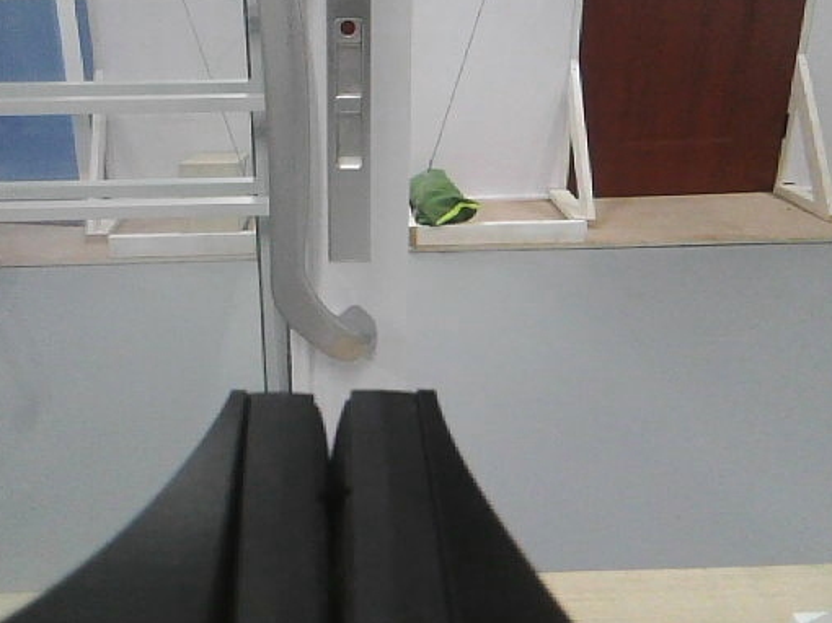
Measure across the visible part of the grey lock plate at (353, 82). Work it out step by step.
True size: about 2.5 cm
Opposite edges: (328, 82), (369, 82)
Size in the image = 369 - 328 = 41 px
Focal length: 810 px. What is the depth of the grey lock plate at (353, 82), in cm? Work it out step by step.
Distance = focal length * true size / size in the image = 810 * 2.5 / 41 = 49.4 cm
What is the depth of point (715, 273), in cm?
259.8
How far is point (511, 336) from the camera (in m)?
2.22
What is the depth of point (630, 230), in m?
2.98
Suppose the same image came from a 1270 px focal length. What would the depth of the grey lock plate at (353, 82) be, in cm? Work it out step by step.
Distance = focal length * true size / size in the image = 1270 * 2.5 / 41 = 77.4 cm
